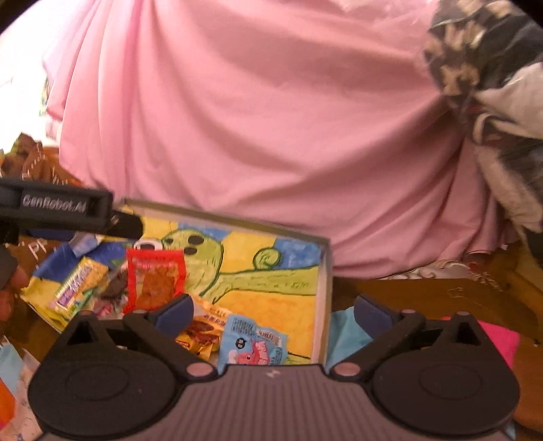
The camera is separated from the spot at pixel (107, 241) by 32.7cm.
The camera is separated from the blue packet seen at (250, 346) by 20.1cm.
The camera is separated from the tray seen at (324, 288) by 28.5cm.
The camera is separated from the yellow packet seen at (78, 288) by 23.7cm.
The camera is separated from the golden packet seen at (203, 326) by 20.9cm.
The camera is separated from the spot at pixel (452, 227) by 31.2cm.
